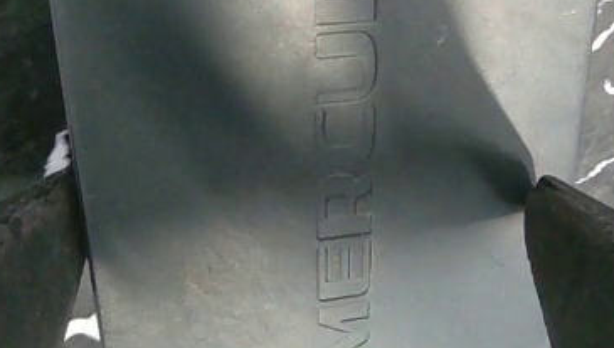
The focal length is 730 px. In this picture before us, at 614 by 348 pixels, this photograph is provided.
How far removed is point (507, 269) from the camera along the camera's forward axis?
0.151 meters

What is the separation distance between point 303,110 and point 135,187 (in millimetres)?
32

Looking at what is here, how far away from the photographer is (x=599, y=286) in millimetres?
113

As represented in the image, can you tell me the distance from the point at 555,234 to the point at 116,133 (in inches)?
3.12

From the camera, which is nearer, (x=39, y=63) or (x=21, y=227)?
(x=21, y=227)

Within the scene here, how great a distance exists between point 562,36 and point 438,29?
0.080ft

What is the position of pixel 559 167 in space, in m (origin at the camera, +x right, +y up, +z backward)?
(0.050, 0.001, -0.144)

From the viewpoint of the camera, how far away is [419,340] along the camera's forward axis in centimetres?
15.5

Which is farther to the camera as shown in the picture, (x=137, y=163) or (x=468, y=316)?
(x=468, y=316)

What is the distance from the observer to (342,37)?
4.86 inches

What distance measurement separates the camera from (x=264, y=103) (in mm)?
126

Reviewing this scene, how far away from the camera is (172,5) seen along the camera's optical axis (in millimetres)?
116

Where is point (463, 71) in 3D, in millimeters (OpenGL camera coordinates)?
(28, 19, -130)

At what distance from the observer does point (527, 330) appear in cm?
16.0

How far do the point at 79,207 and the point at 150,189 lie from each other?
21 mm

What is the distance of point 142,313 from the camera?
140 millimetres

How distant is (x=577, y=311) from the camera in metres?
0.123

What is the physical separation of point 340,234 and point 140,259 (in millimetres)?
37

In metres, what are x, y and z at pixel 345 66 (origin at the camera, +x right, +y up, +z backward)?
(0.007, 0.019, -0.126)

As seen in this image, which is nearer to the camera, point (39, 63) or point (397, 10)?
point (397, 10)

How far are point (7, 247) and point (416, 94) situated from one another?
72mm
